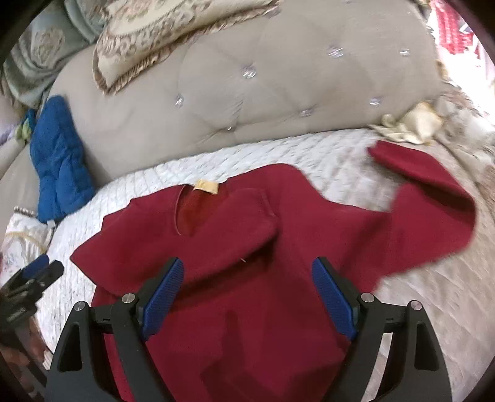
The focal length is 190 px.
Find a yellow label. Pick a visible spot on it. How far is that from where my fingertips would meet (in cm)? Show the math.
Where the fingertips would meet: pixel (249, 259), depth ≈ 12.9 cm
Yellow label: pixel (207, 186), depth ≈ 27.9 cm
Ahead = object depth − fingertip depth = 27.9 − 12.9 = 15.0 cm
Right of the fingertips ≈ -6.2 cm
Down from the fingertips ≈ -6.8 cm
Total distance = √(ahead² + right² + down²) = √(15.0² + (-6.2)² + (-6.8)²) = 17.6 cm
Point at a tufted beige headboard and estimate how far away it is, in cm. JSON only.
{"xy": [320, 64], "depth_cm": 24.2}
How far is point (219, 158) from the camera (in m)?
0.363
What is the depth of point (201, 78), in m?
0.297
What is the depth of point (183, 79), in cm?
30.2
